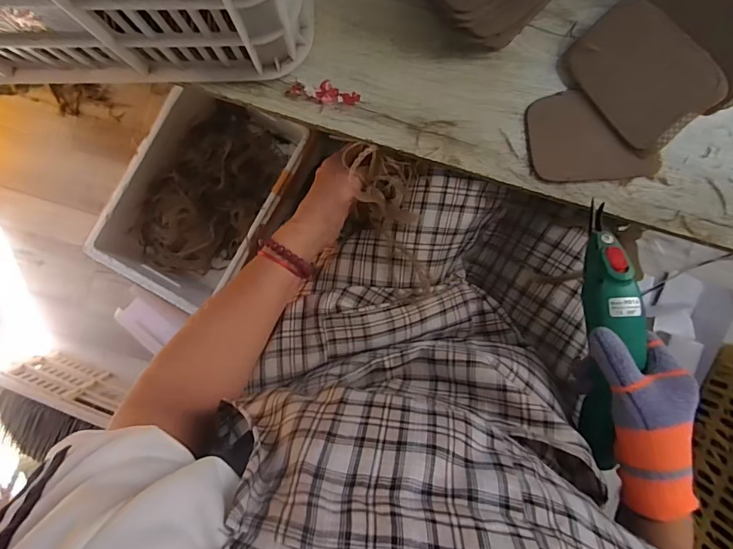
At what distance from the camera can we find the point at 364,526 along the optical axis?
0.654 feet

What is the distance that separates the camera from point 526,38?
0.398 metres

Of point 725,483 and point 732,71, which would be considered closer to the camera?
point 732,71

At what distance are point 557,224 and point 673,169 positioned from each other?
0.117 metres

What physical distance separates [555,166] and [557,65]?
0.097 m

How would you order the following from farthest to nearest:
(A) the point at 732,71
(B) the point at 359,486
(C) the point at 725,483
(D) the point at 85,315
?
(D) the point at 85,315
(C) the point at 725,483
(A) the point at 732,71
(B) the point at 359,486

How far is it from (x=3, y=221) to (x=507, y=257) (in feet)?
3.639

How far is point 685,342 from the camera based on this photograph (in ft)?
2.955

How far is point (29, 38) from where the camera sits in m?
0.316

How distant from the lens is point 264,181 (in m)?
0.839

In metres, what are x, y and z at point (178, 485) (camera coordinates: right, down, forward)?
(-0.088, 0.098, 0.204)

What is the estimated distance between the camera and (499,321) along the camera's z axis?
0.460m

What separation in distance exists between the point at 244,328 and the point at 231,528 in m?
0.211

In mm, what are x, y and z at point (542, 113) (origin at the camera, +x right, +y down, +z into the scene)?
(169, -155, 398)

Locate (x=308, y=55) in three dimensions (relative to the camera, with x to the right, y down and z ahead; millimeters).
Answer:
(-55, -209, 392)

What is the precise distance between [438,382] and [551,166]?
231 mm

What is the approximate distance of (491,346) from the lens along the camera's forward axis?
0.416 meters

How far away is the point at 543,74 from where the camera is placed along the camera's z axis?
39.7cm

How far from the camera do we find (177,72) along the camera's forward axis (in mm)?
375

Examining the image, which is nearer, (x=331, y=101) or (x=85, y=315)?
(x=331, y=101)

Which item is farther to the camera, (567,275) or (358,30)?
(567,275)

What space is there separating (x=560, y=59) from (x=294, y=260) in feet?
1.050

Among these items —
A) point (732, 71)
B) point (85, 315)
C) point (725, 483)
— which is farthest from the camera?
point (85, 315)
